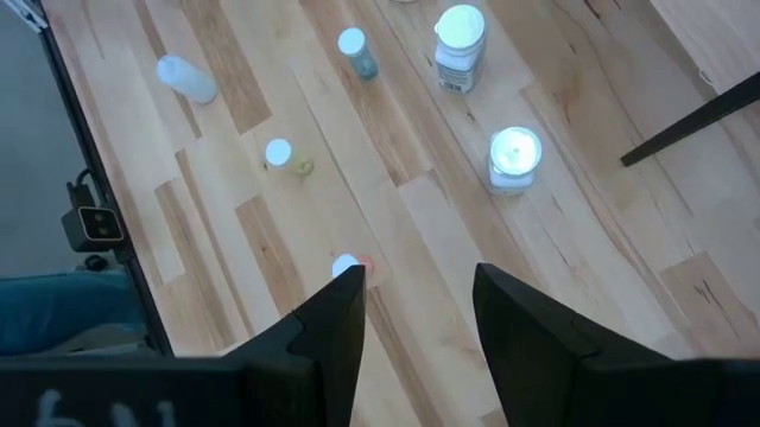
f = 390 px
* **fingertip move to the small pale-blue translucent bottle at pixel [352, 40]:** left 43 mm, up 85 mm and forward 304 mm
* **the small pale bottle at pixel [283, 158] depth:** 369 mm
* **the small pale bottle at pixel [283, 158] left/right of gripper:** left
